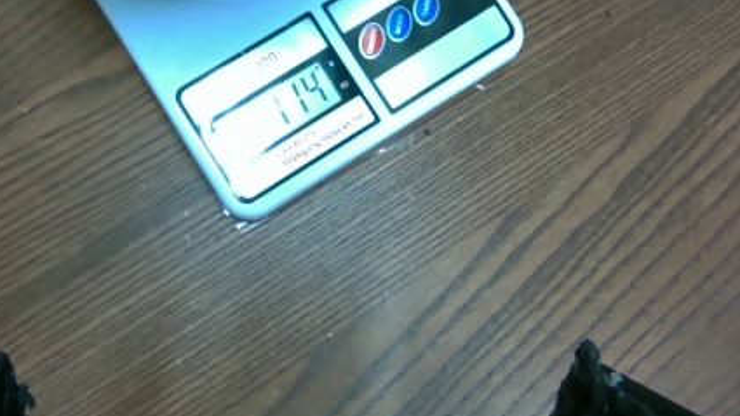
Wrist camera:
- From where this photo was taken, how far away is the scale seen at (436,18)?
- Approximately 245 millimetres.
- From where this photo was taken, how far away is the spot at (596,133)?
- Approximately 267 millimetres.
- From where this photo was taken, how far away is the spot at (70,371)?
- Approximately 219 millimetres.
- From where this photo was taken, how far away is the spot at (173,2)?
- Approximately 225 millimetres.
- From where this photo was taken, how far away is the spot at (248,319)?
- Approximately 233 millimetres.
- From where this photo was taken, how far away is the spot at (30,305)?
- Approximately 220 millimetres.
